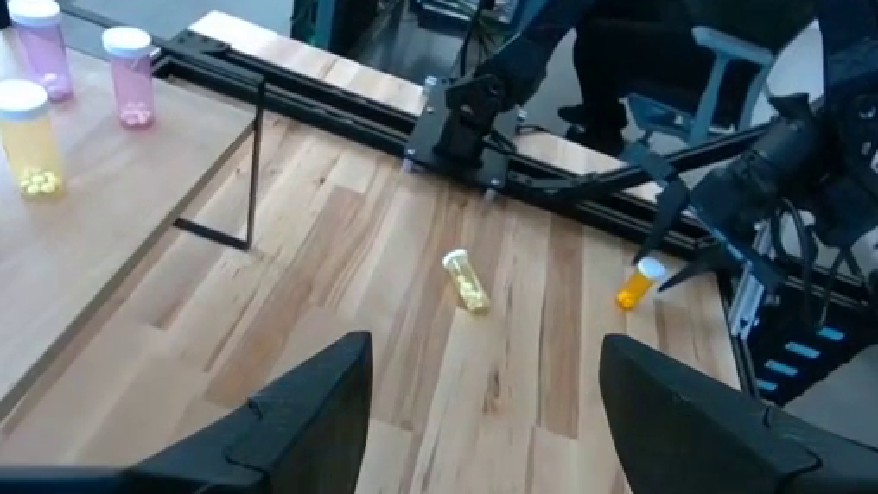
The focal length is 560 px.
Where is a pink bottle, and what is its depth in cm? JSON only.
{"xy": [125, 40], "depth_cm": 34.6}
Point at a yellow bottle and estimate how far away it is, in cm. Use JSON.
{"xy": [14, 97], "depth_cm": 28.3}
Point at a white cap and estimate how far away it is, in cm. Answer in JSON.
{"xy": [33, 9], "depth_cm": 34.0}
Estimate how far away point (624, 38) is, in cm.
179.2
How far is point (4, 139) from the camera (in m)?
0.296
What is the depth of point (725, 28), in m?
1.593
